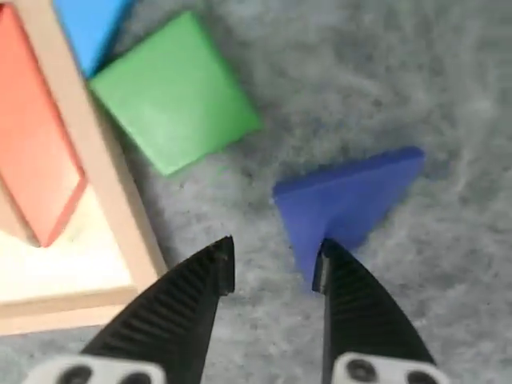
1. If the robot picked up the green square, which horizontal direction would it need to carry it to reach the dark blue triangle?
Right.
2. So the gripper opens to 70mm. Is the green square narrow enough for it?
Yes.
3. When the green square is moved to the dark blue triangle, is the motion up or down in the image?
Down.
